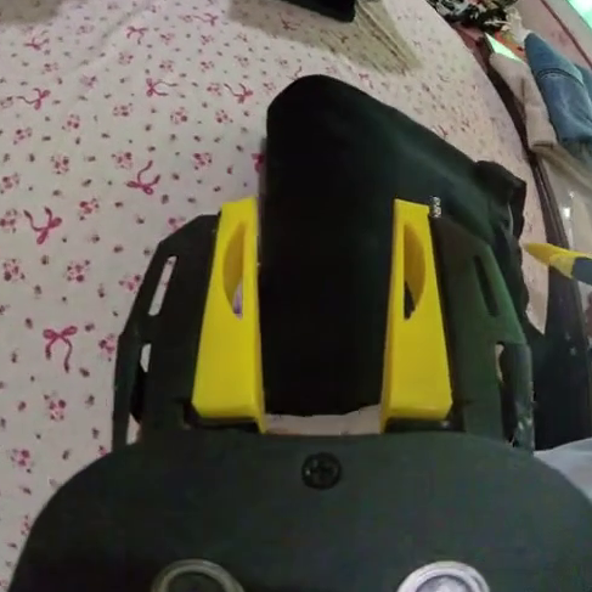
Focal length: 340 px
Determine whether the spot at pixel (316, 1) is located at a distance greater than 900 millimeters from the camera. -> No
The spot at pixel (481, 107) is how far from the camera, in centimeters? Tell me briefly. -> The depth of the spot at pixel (481, 107) is 59.9 centimeters.
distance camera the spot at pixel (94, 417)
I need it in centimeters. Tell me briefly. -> The spot at pixel (94, 417) sits 24.5 centimeters from the camera.
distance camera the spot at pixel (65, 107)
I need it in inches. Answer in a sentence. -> The spot at pixel (65, 107) is at a depth of 10.8 inches.
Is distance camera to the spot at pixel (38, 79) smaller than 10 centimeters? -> No
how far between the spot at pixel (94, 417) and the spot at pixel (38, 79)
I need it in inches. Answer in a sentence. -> The Euclidean distance from the spot at pixel (94, 417) to the spot at pixel (38, 79) measures 13.6 inches.
